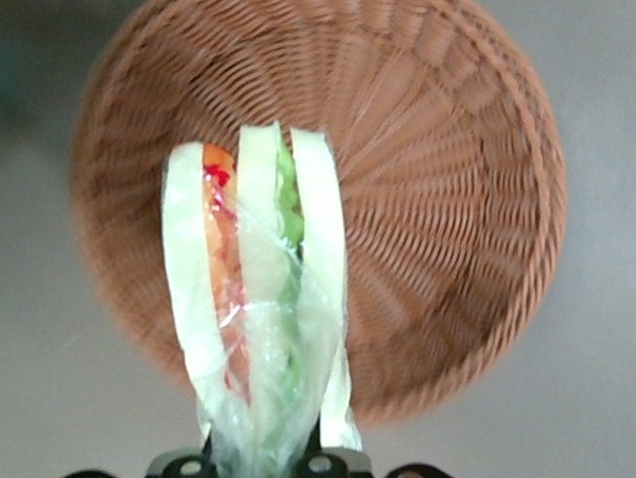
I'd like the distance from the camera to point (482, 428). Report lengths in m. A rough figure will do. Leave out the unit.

0.42

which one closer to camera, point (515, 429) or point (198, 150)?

point (198, 150)

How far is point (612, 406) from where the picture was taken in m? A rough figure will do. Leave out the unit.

0.40

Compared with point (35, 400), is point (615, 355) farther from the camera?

No.

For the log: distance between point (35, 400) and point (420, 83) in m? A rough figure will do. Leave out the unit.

0.38

